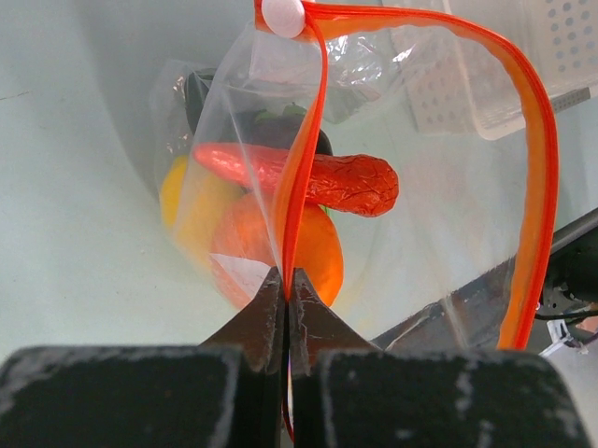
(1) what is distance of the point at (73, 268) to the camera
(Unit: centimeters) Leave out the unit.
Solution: 30.1
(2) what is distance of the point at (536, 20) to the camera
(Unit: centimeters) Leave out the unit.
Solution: 44.3
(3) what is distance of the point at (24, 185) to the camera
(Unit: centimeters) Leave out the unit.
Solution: 28.6
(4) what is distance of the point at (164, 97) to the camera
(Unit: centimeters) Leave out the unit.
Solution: 31.6
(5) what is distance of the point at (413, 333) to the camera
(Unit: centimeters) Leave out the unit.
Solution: 42.6
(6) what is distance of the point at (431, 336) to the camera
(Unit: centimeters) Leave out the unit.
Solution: 43.5
